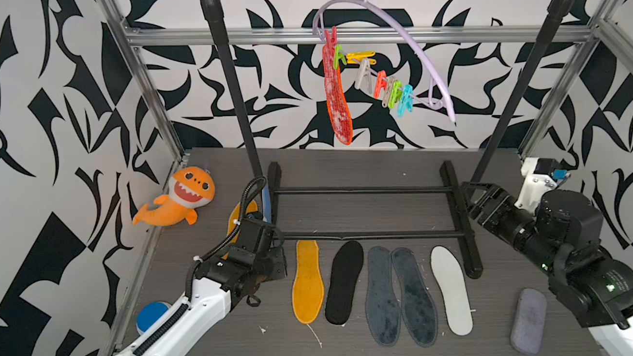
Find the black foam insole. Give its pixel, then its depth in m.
(348, 262), 0.979 m
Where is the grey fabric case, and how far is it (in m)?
(527, 329), 0.835 m
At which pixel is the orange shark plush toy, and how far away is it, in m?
(192, 188), 1.025 m
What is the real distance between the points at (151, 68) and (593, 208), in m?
1.079
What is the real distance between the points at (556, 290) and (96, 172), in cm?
95.0
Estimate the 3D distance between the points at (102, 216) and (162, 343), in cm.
56.6
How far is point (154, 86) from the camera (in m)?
1.074
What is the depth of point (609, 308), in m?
0.428
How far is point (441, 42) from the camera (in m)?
0.982
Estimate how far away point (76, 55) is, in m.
0.800
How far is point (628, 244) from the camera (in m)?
0.843
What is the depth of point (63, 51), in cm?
75.6
